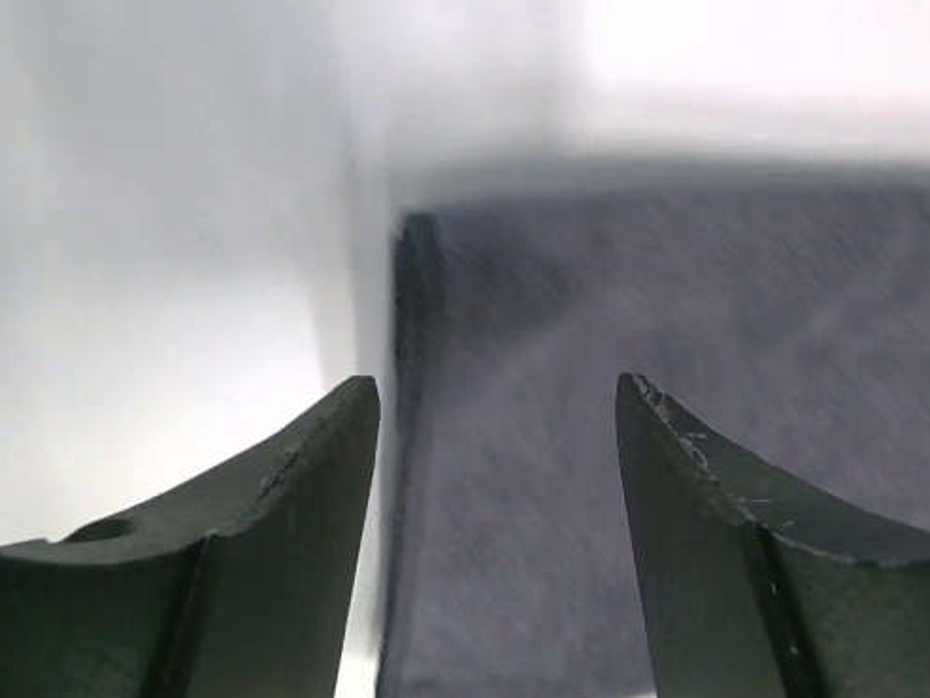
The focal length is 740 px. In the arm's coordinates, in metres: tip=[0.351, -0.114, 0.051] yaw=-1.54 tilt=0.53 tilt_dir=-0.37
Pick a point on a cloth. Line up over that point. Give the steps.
Cloth: pixel (893, 338)
Where the gripper would land: (471, 344)
Error right in the image ≈ 0.117 m
Error up in the image ≈ -0.012 m
Image right, in the arm's axes = (cos(yaw), sin(yaw)) = (cos(-1.54), sin(-1.54)) = (0.031, -1.000)
Image up, in the arm's axes = (-sin(yaw), cos(yaw)) = (1.000, 0.031)
Move = error right * image right + error up * image up = 0.117 * (0.031, -1.000) + (-0.012) * (1.000, 0.031) = (-0.008, -0.117) m
Target = tip + move = (0.351, -0.114) + (-0.008, -0.117) = (0.343, -0.231) m
Length of the move = sqrt((-0.008)^2 + (-0.117)^2) = 0.117 m
Lined up to begin with (within 0.02 m)? 0.117 >= 0.02, so no
